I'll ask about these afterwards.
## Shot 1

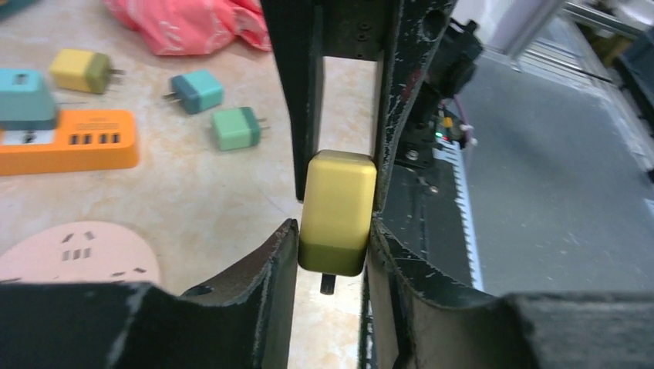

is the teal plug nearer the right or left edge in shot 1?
left
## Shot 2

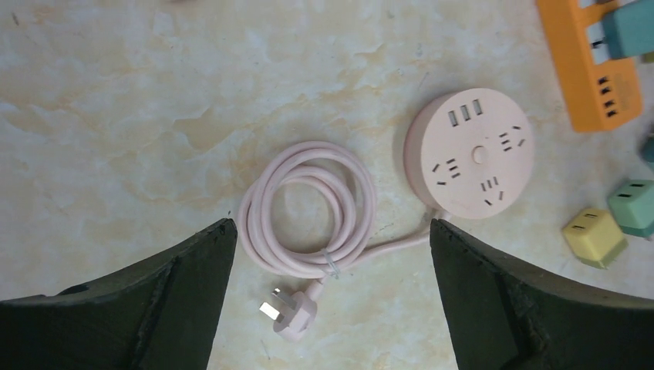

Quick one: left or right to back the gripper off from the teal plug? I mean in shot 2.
left
